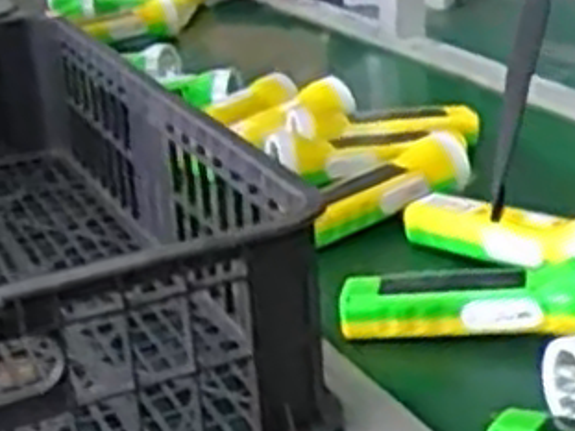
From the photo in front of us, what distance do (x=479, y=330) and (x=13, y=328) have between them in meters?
0.325

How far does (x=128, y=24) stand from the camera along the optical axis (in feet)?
5.052

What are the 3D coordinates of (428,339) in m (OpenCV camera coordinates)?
(0.090, 0.080, 0.787)

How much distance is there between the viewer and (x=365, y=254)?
93.4 centimetres

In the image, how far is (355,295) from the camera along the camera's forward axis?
796mm

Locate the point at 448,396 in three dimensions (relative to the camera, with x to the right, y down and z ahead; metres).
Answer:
(0.104, 0.117, 0.790)

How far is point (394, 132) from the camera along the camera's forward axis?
1.081 m

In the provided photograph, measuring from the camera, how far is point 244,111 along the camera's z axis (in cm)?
115.0

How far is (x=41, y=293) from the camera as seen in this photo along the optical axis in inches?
21.88

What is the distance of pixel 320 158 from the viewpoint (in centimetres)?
101.2

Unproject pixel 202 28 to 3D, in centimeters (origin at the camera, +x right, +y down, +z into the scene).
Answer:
(-11.5, -25.2, 165.9)

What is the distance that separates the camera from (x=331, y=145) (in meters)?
1.024

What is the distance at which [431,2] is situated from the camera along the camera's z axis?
1.611 metres
